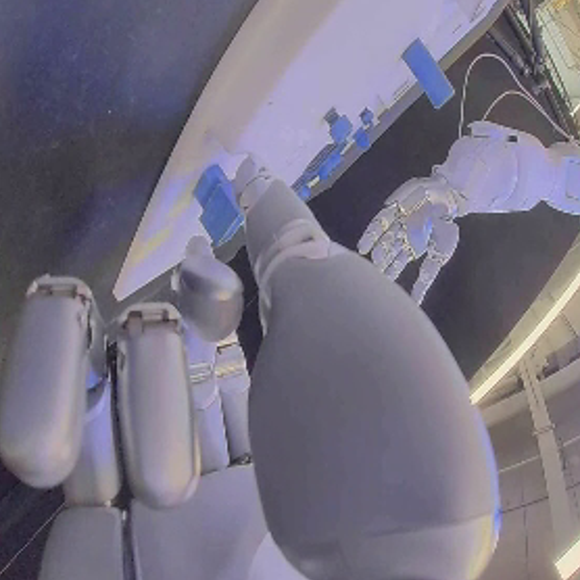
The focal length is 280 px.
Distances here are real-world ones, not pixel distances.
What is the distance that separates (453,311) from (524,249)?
0.505 m

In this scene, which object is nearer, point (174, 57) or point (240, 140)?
point (174, 57)

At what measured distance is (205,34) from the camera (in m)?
0.067

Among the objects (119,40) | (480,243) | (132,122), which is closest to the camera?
(119,40)

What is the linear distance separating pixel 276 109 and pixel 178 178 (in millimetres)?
50

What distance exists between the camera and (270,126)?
105mm

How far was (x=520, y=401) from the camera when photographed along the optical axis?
99.01 inches

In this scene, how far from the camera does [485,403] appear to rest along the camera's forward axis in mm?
3004

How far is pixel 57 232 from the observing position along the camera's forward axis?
2.92 inches

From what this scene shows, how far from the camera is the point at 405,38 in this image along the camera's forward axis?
131mm

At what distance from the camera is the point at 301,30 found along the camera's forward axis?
7.2 cm

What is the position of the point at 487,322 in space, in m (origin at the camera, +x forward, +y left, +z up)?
(1.285, -1.045, -0.133)

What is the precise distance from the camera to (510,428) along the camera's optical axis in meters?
2.437

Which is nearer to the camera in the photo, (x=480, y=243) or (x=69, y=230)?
(x=69, y=230)

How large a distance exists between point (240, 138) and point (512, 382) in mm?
3966

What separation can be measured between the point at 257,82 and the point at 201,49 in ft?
0.067

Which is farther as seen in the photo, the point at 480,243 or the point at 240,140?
the point at 480,243

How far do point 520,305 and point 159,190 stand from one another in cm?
176.9

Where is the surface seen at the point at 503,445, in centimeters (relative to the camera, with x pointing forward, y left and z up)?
(237.4, -233.1, -132.8)

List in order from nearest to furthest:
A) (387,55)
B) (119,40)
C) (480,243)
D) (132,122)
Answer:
(119,40)
(132,122)
(387,55)
(480,243)

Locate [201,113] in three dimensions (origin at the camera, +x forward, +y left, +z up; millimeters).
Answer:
(92, 32, 51)

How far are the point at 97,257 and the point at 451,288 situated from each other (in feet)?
4.648

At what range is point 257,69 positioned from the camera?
81mm
